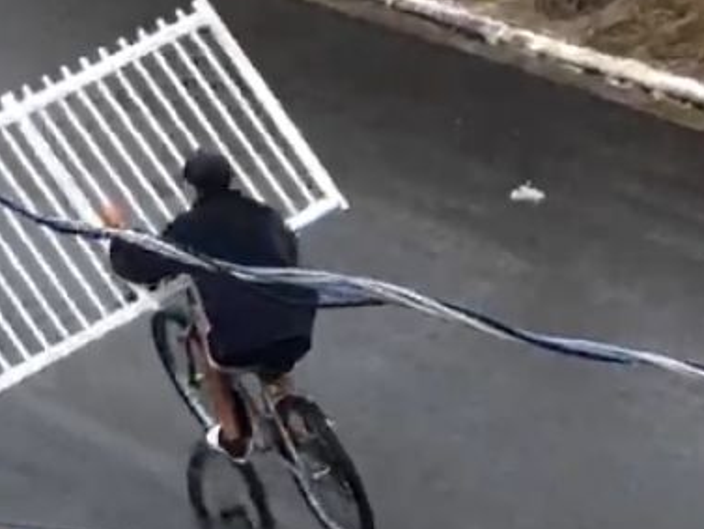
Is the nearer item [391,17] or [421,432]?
[421,432]

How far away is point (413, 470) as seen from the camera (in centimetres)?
1065

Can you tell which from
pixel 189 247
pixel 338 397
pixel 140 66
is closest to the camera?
pixel 189 247

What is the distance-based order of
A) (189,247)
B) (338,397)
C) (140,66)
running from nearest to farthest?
(189,247) < (338,397) < (140,66)

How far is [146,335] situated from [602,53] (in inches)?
132

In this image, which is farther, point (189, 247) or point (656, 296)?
point (656, 296)

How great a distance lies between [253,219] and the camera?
30.8 ft

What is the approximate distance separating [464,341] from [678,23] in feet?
10.3

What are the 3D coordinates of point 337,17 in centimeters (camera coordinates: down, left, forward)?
(-143, 9, 1424)

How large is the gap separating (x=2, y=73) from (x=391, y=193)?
107 inches

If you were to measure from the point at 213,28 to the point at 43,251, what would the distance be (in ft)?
6.74

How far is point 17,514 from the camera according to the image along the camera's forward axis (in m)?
10.7

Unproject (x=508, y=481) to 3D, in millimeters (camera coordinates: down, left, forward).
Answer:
(936, -678, 10548)

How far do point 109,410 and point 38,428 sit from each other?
0.34 m

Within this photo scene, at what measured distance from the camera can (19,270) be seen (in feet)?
37.0

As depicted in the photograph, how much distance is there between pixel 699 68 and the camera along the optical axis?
525 inches

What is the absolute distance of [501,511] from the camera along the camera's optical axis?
10374 mm

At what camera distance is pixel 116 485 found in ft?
35.3

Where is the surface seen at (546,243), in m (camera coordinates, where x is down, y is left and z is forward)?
(-0.10, -0.96, 12.05)

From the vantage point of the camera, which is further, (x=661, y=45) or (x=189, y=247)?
(x=661, y=45)

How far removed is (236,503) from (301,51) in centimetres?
409

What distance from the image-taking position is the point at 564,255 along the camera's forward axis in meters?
12.0

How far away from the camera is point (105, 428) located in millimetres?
11111
